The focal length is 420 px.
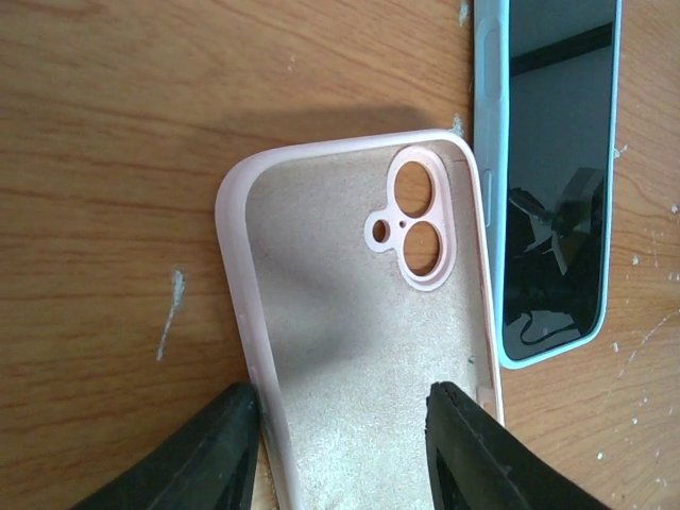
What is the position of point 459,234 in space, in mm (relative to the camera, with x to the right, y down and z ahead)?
(37, -7, 126)

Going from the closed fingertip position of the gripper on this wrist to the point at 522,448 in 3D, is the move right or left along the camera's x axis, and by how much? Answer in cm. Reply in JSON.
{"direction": "right", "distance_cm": 2.7}

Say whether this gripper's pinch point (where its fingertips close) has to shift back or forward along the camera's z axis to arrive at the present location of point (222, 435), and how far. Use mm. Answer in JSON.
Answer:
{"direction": "back", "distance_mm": 23}

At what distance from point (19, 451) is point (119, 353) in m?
0.022

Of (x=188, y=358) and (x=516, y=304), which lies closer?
(x=188, y=358)

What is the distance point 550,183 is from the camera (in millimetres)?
142

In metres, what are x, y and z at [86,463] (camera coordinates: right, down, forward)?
(-0.049, 0.040, 0.080)

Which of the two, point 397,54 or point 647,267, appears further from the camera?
point 647,267

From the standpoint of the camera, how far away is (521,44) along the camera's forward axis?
127 mm

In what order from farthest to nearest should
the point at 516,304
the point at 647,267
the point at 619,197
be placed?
the point at 647,267 > the point at 619,197 > the point at 516,304

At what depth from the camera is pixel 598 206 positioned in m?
0.162

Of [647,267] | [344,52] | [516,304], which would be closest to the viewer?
[344,52]

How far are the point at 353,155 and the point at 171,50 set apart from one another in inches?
1.84

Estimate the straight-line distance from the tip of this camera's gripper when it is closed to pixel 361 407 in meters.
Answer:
0.019

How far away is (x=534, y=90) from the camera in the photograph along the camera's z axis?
13.3 centimetres

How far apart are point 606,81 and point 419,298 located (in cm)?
11.9

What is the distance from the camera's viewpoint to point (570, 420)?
7.38 inches

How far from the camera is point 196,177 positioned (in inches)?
3.45

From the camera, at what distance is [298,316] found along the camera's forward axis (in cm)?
10.1

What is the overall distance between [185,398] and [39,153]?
5.5cm

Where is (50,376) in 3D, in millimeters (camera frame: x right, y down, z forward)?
(-53, 22, 75)

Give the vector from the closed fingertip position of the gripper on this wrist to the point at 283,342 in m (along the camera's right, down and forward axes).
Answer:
(-0.014, -0.014, 0.004)

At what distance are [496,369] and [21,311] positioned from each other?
0.125m

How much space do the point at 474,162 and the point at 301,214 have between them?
57 millimetres

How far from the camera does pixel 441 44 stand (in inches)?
4.91

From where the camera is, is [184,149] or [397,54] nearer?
[184,149]

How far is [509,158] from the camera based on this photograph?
12.8cm
